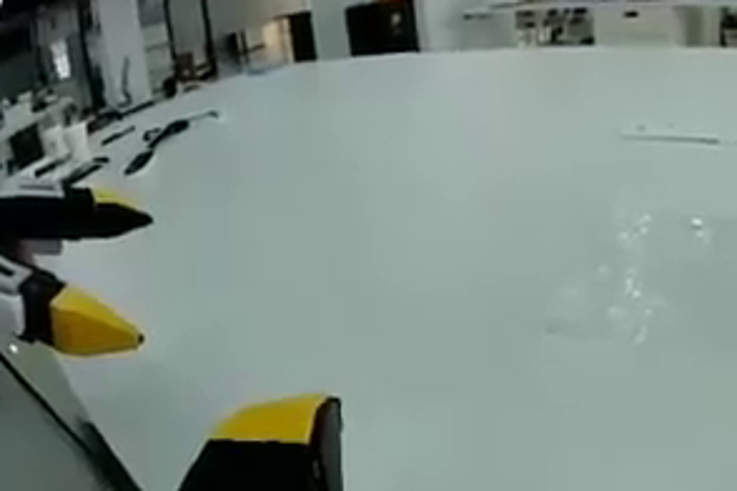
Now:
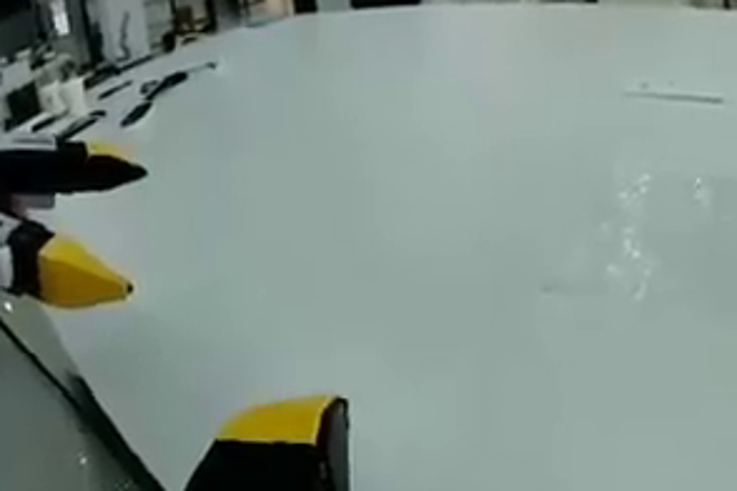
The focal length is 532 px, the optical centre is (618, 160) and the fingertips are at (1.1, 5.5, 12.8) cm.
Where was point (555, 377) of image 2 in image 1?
[555, 416]
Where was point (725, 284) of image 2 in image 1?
[725, 321]
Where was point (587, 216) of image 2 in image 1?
[585, 258]
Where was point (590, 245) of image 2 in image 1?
[589, 286]
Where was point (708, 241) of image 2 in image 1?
[708, 279]
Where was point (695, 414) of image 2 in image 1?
[696, 449]
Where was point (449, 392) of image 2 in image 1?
[448, 428]
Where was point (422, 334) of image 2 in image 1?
[422, 373]
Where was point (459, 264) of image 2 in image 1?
[459, 308]
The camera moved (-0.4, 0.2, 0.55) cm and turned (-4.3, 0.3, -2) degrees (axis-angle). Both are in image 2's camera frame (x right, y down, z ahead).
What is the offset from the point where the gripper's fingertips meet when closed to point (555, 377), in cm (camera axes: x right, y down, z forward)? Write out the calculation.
Same point in image 1: (555, 416)
Lens distortion: too large to triangulate
Estimated depth ≈ 24.7 cm
Right of the camera ≈ -3.1 cm
Down from the camera ≈ 10.8 cm
Offset = (right, down, depth) - fingertips = (-3.1, 10.8, 24.7) - (1.1, 5.5, 12.8) = (-4.2, 5.3, 11.9) cm
Would the fingertips close on that exact spot? no
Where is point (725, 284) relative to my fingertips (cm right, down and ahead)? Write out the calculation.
Same point in image 1: (725, 321)
Lens distortion: too large to triangulate
Estimated depth ≈ 31.3 cm
Right of the camera ≈ 6.5 cm
Down from the camera ≈ 7.6 cm
Offset = (right, down, depth) - fingertips = (6.5, 7.6, 31.3) - (1.1, 5.5, 12.8) = (5.4, 2.1, 18.5) cm
Would the fingertips close on that exact spot? no
